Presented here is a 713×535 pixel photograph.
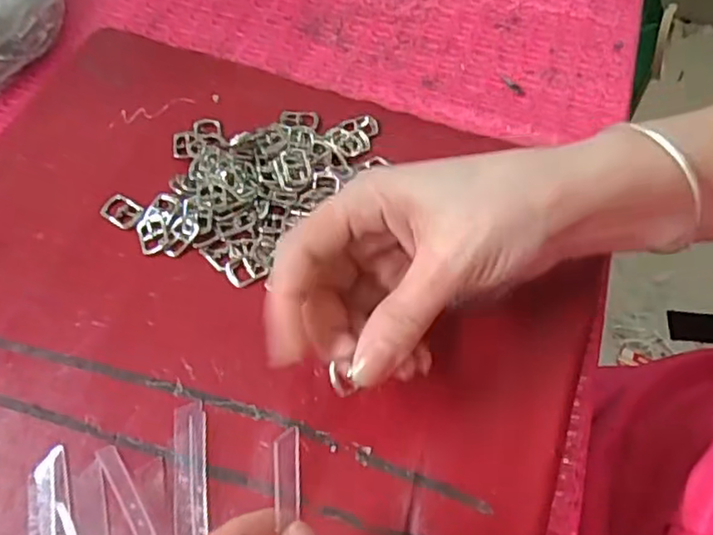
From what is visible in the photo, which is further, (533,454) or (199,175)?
(199,175)

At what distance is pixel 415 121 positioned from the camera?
36.2cm

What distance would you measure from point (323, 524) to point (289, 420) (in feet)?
0.138

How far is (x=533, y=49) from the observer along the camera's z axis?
0.411m

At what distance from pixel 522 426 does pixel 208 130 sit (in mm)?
213

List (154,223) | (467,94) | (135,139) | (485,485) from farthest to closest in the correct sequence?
(467,94) > (135,139) > (154,223) > (485,485)

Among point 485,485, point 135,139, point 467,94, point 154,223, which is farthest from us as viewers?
point 467,94

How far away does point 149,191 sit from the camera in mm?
324

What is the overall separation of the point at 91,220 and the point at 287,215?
9.3 centimetres

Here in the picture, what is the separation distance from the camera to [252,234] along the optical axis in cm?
31.1

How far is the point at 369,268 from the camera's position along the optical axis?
253mm

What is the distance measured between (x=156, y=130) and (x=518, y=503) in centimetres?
25.2

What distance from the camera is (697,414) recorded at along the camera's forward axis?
1.427 feet

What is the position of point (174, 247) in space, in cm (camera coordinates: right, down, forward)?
(-8.5, -0.9, 30.6)

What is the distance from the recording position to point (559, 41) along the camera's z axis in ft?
1.353

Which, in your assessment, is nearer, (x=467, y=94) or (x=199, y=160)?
(x=199, y=160)

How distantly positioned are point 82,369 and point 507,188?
7.44 inches

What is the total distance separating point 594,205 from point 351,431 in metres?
0.127

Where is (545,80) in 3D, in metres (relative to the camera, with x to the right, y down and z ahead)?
(0.114, -0.113, 0.396)

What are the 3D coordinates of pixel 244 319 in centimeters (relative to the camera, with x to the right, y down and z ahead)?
(-4.9, 2.3, 29.0)

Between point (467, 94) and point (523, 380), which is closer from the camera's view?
point (523, 380)

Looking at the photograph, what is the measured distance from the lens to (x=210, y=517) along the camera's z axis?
0.247 metres

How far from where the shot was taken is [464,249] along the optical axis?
0.717 ft
